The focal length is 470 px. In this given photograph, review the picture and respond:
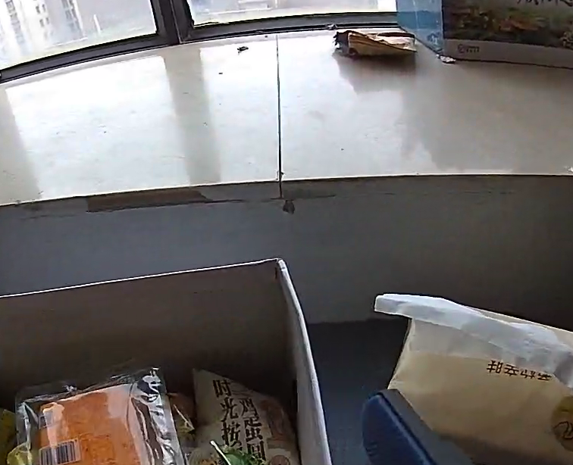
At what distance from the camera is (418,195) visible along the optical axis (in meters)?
0.31

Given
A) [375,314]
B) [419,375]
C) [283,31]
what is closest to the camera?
[419,375]

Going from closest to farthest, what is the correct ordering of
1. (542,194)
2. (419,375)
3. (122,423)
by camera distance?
(122,423) < (419,375) < (542,194)

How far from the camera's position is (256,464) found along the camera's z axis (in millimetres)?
187

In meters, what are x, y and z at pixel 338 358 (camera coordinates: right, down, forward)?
(0.043, 0.095, 0.350)

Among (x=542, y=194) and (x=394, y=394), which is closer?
(x=394, y=394)

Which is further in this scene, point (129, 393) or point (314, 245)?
point (314, 245)

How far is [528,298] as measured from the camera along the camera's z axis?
0.36 metres

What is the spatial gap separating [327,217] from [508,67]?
0.39m

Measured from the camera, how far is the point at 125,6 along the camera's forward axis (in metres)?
0.76

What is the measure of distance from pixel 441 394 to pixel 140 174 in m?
0.26

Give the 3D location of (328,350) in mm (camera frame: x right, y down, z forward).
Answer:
(35, 90, 356)

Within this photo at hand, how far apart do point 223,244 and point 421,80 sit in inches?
11.92

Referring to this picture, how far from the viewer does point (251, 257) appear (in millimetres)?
342

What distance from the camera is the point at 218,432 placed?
234 mm

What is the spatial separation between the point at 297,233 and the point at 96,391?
0.17m

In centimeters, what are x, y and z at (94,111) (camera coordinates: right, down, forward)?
(-21.5, -14.3, 49.3)

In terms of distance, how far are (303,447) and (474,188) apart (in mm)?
205

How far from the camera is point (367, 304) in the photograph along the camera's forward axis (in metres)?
0.37

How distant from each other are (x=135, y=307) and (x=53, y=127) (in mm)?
317

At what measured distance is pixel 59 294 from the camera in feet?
0.81

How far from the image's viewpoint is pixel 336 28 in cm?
75.1
